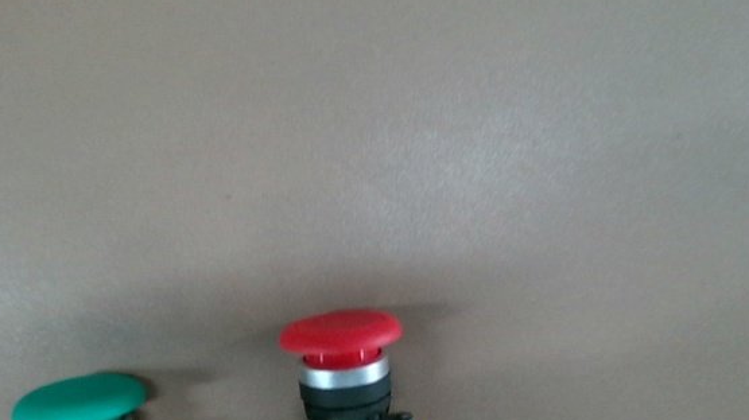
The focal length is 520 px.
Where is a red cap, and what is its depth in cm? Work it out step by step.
Location: (344, 339)
Opposite edges: (287, 350), (401, 328)
Size in the image = sqrt((401 - 287)**2 + (350 - 328)**2) = 116 px
Physical size ~ 3.7 cm
Depth = focal length * physical size / size in the image = 520 * 3.7 / 116 = 16.6 cm
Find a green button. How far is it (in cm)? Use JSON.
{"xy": [77, 408], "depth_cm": 16.6}
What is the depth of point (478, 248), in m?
0.185
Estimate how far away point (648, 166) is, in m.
0.182
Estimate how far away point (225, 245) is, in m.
0.187
